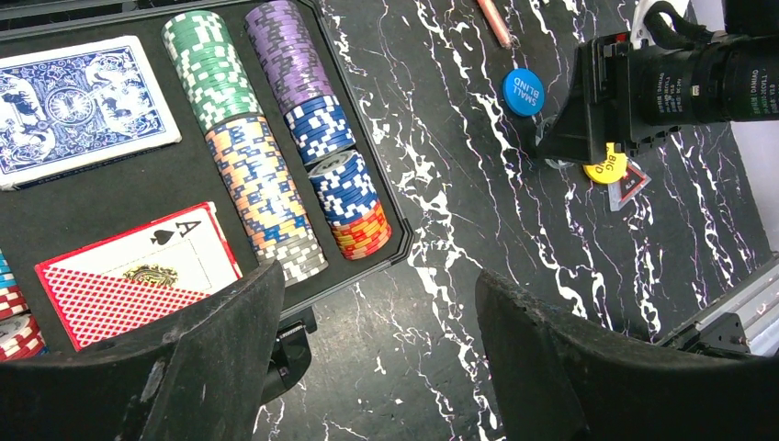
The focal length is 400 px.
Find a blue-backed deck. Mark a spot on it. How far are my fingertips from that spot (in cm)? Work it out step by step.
Where the fingertips would meet: at (375, 271), depth ≈ 14.9 cm
Blue-backed deck: at (73, 105), depth ≈ 21.5 cm
Forward = object depth - fingertip depth = 21.5 - 14.9 = 6.6 cm
Right of the fingertips ≈ -16.7 cm
Down from the fingertips ≈ -8.3 cm
Straight-line distance = sqrt(forward^2 + right^2 + down^2) = sqrt(6.6^2 + (-16.7)^2 + (-8.3)^2) = 19.8 cm
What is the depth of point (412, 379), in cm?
33.8
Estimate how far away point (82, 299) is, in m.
0.207
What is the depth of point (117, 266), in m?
0.214
